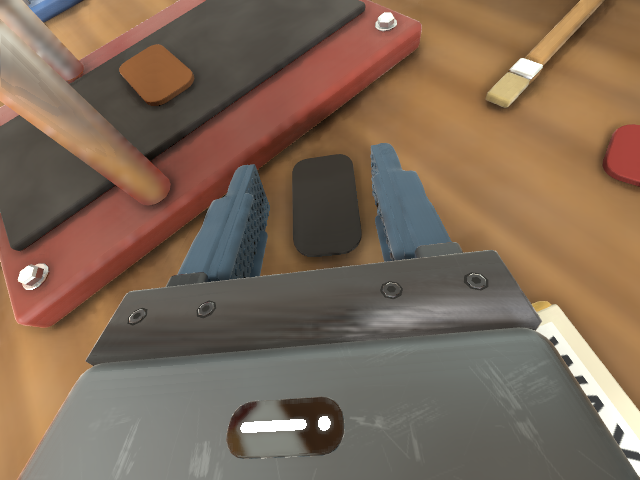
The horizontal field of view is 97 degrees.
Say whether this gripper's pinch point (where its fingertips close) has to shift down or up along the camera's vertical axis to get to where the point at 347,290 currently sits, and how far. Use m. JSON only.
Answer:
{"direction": "down", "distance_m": 0.044}

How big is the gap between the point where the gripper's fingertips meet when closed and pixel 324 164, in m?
0.037

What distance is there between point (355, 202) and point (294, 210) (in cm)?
3.7

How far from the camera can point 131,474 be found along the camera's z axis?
4.4 cm

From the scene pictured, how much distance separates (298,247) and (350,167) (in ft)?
0.203

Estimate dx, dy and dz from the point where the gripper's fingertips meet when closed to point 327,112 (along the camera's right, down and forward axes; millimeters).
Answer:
(7, -57, 49)

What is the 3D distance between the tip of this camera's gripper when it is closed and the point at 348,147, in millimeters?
55

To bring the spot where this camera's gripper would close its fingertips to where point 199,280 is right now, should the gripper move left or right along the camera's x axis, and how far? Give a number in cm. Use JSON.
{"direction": "left", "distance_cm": 3.5}

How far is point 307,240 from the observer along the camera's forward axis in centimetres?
16.2

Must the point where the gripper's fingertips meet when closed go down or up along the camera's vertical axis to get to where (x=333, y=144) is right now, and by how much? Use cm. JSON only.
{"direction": "up", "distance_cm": 3.3}

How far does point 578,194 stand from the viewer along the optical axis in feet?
0.499

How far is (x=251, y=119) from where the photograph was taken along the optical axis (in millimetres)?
188

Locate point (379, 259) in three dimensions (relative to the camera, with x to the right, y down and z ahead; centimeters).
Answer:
(3.3, 1.1, 15.4)

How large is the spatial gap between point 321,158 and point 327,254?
0.222 ft

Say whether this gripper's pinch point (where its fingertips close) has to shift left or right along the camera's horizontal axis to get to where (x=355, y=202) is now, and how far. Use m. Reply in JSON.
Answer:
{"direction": "right", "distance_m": 0.023}

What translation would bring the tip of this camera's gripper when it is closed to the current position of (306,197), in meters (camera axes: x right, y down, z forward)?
(-0.006, 0.006, 0.024)

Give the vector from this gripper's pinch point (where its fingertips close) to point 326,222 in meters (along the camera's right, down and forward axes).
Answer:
(0.006, 0.022, 0.015)

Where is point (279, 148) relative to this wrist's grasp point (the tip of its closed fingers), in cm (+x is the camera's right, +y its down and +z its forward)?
(-2.6, -2.9, 4.1)

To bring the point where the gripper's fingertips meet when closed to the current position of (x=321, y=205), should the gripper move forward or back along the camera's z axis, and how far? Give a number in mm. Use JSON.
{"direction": "forward", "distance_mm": 20}

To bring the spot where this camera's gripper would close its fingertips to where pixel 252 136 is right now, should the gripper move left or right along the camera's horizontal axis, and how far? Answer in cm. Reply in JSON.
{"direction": "left", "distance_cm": 4.1}
